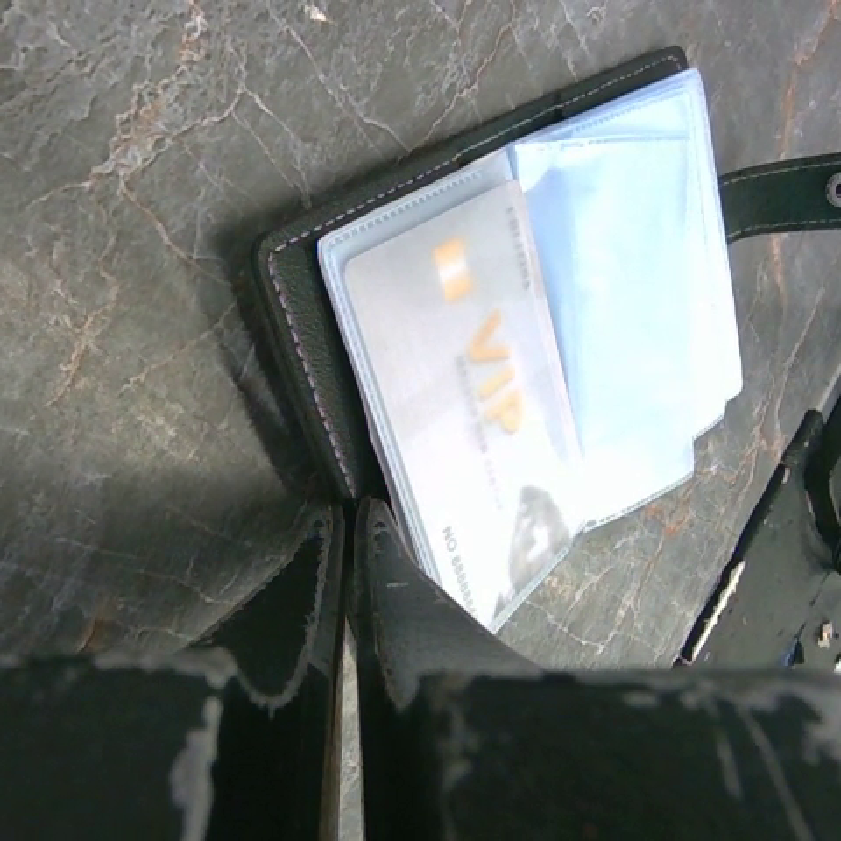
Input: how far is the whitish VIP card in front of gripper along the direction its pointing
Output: Only counting the approach direction, the whitish VIP card is forward of the fingertip plane by 27 millimeters.
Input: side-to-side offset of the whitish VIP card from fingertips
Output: The left/right gap between the gripper fingers and the whitish VIP card measures 24 millimeters right.
